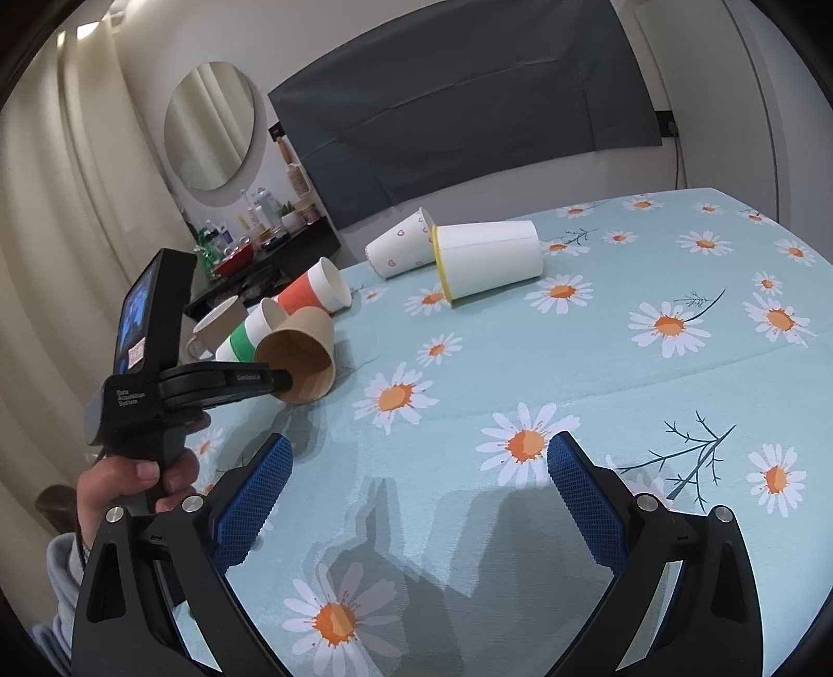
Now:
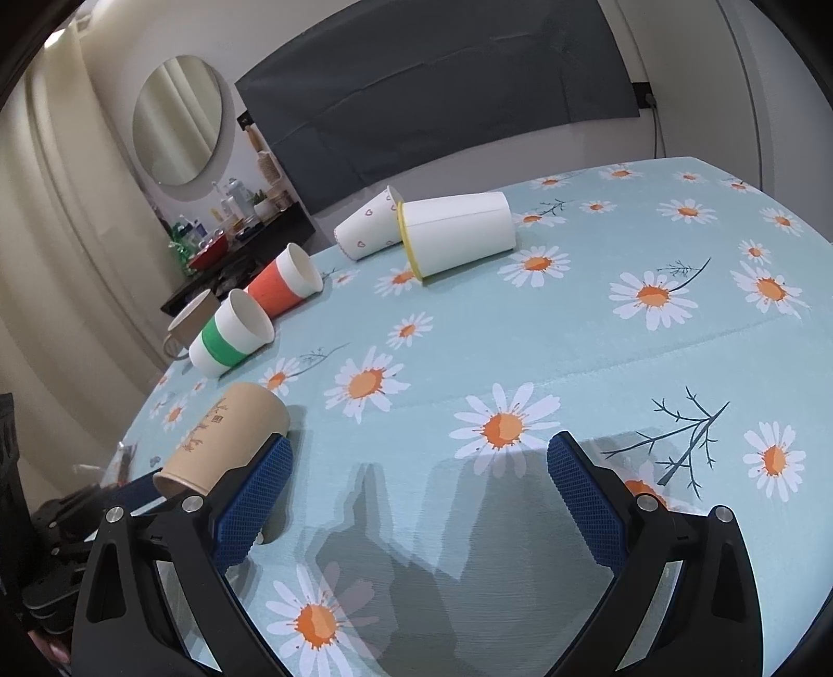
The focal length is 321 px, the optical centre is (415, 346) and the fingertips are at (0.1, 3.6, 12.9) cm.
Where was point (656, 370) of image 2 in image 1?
[669, 393]
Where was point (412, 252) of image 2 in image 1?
[444, 275]
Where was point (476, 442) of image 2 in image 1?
[500, 456]
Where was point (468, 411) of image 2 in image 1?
[494, 426]
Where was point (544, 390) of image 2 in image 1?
[565, 410]
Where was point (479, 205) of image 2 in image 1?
[509, 232]
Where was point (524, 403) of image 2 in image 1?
[546, 421]
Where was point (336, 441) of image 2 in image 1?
[363, 449]
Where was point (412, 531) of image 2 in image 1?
[430, 535]
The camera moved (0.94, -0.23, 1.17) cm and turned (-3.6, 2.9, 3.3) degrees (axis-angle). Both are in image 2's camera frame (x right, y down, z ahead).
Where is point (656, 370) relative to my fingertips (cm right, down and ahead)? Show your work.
Match in image 1: (669, 393)
Lens distortion: too large to triangulate
Depth ≈ 13.1 cm
Right of the camera ≈ 12.5 cm
Down from the camera ≈ 1.2 cm
From the fingertips = (right, down, depth) - fingertips = (12.5, 1.2, 13.1) - (0.1, 3.6, 12.9) = (12.4, -2.4, 0.2) cm
Between the fingers? no
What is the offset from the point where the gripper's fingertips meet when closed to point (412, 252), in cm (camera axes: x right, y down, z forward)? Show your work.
Match in image 1: (444, 275)
Lens distortion: too large to triangulate
Depth ≈ 25.5 cm
Right of the camera ≈ -0.3 cm
Down from the camera ≈ -7.7 cm
From the fingertips = (right, down, depth) - fingertips = (-0.3, -7.7, 25.5) - (0.1, 3.6, 12.9) = (-0.4, -11.3, 12.6) cm
Between the fingers? no
